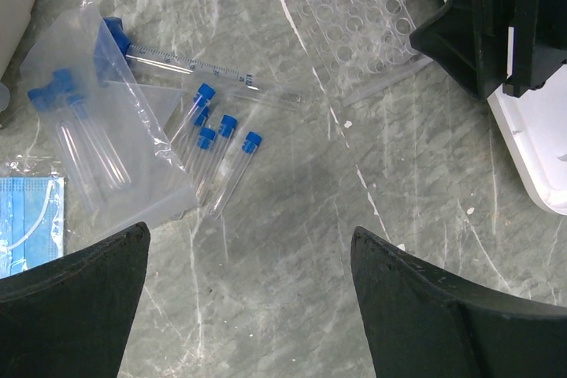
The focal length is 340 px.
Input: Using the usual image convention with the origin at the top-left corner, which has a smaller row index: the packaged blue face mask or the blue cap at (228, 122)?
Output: the blue cap
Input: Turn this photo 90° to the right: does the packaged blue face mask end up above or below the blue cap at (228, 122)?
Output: above
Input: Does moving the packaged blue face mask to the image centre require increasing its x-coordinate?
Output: yes
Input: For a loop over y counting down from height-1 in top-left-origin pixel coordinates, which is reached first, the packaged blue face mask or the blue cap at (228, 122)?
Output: the packaged blue face mask
